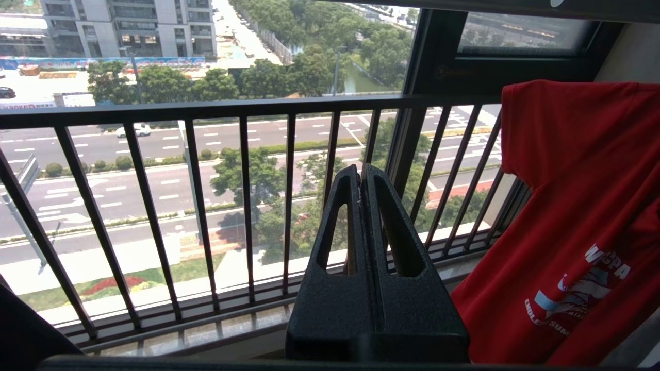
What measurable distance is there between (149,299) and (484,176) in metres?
1.380

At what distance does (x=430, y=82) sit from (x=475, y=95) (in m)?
0.200

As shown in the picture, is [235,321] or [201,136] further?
[235,321]

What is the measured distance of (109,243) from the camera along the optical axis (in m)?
0.960

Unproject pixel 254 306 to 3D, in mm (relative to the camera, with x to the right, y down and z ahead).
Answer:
(-298, 457, 1310)

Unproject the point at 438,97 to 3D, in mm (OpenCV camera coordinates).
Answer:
(343, -294, 1062)

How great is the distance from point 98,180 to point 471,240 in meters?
1.527

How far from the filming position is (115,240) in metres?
0.947

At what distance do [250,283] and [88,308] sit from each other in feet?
1.725

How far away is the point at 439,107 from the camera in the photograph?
3.678ft

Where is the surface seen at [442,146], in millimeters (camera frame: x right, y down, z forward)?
(413, -159, 1233)

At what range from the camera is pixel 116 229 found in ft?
3.084

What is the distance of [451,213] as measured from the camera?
4.836 ft

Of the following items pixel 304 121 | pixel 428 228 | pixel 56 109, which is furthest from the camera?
pixel 428 228

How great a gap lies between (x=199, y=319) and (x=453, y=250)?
1168mm

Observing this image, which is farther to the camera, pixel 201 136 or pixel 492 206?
pixel 492 206

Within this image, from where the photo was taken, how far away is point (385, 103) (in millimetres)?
1009

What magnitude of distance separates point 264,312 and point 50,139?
90.5 centimetres

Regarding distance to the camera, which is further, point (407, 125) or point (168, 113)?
point (407, 125)

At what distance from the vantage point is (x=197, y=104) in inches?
31.40

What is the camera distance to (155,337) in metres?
1.206

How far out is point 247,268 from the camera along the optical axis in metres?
1.223

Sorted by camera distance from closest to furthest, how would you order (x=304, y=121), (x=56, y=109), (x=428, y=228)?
(x=56, y=109) < (x=304, y=121) < (x=428, y=228)
